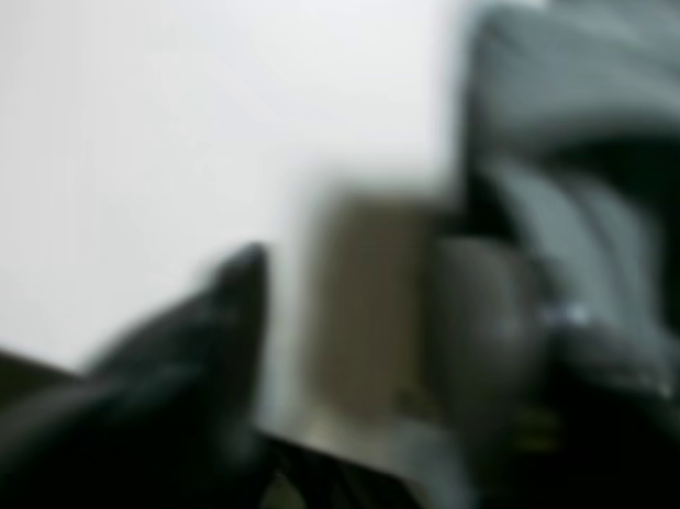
I'd like the distance from the camera to pixel (24, 171). around 14.5 cm
Please give distance of pixel (299, 261) from pixel (133, 113). around 5.5 cm
How far is pixel (24, 171) from pixel (379, 260)? around 9.2 cm
Can you tell how far pixel (379, 260) is from the camera? around 17.3 cm
Tell me how far into the scene pixel (133, 113) sits, measured from the camera. around 14.9 cm
